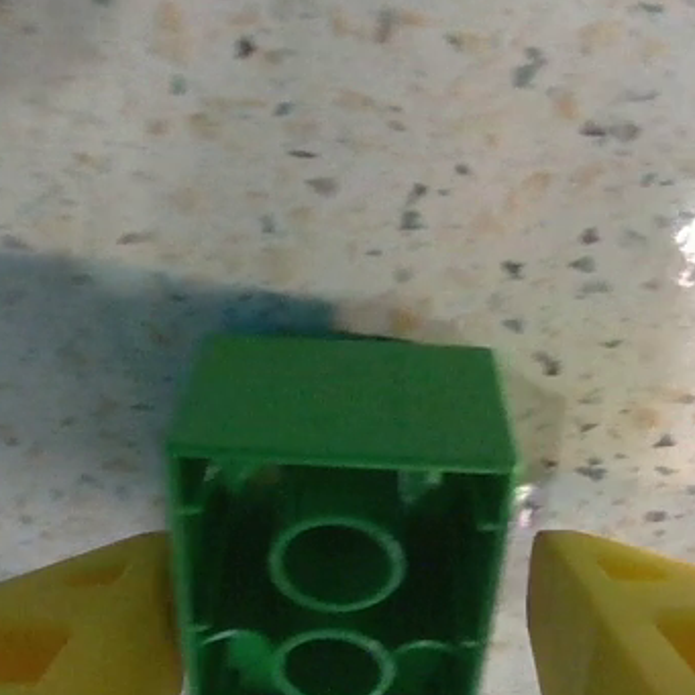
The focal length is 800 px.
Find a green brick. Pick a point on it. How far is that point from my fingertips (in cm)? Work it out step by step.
Where the fingertips would meet: pixel (359, 573), depth ≈ 9.3 cm
Green brick: pixel (341, 471), depth ≈ 7.4 cm
Ahead = object depth − fingertip depth = 7.4 − 9.3 = -1.9 cm
Right of the fingertips ≈ -0.2 cm
Down from the fingertips ≈ -1.7 cm
Straight-line distance = √(ahead² + right² + down²) = √((-1.9)² + (-0.2)² + (-1.7)²) = 2.6 cm
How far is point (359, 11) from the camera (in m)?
0.074
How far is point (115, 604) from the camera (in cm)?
7.2
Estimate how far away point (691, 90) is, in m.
0.076
